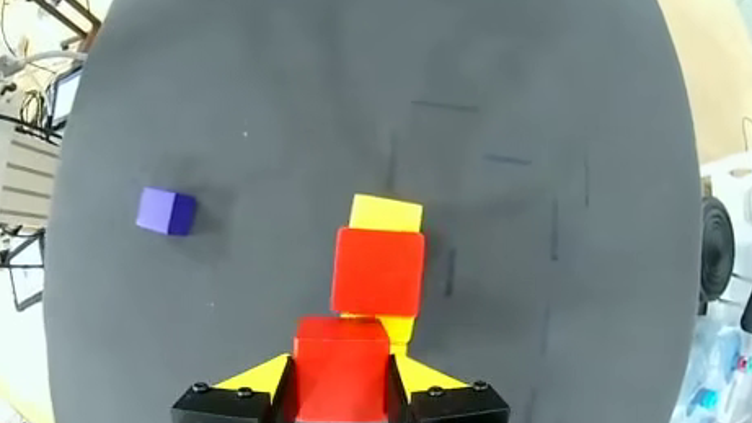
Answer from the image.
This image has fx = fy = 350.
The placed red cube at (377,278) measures 3 centimetres across.
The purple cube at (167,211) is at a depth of 21 centimetres.
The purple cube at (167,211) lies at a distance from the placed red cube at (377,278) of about 17 centimetres.
